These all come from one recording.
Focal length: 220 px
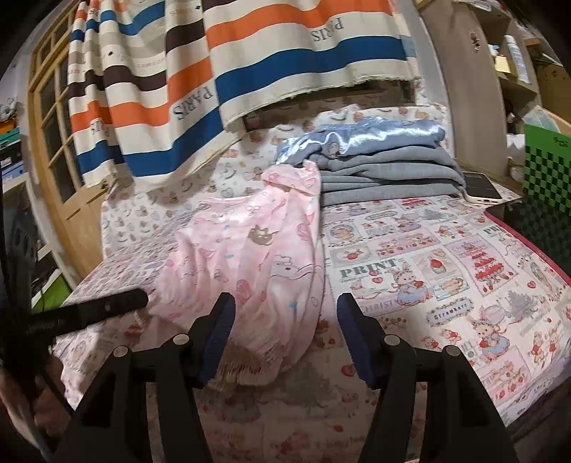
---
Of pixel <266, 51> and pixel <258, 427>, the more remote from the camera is pixel <266, 51>.
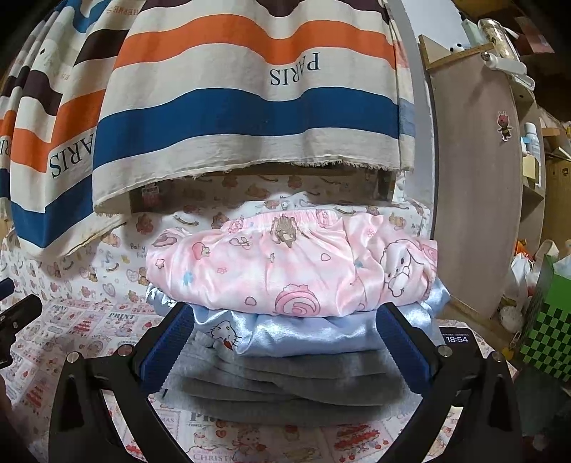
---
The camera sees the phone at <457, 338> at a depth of 208 millimeters.
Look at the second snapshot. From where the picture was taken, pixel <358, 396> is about 129 millimeters away.
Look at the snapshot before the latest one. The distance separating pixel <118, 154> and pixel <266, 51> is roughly 510 millimeters.
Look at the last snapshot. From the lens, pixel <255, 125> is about 284 millimeters away.
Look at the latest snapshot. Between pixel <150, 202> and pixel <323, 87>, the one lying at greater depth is pixel <150, 202>.
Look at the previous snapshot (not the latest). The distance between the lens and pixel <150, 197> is 563 millimeters.
